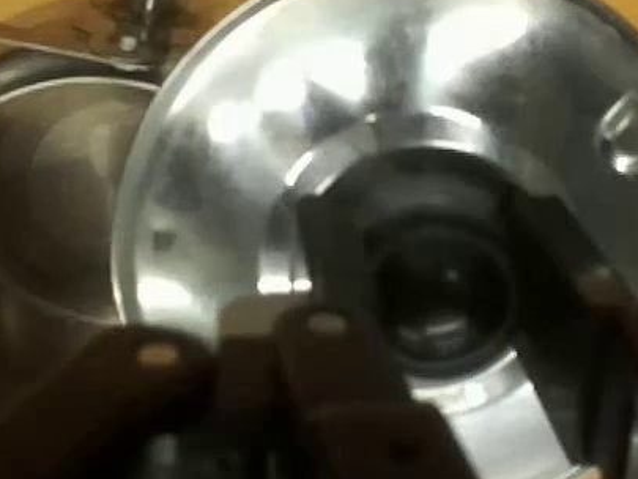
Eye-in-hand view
**Question:** Range to the lid @ (x=492, y=24)? Give it in cm.
**Answer:** about 16.8 centimetres

**Question:** how much farther is pixel (x=122, y=107) compared to pixel (x=599, y=122)
Give it in cm.
**Answer:** about 12.9 centimetres

**Question:** Please report the distance between the lens and pixel (x=49, y=300). Give it in cm.
**Answer:** about 31.5 centimetres

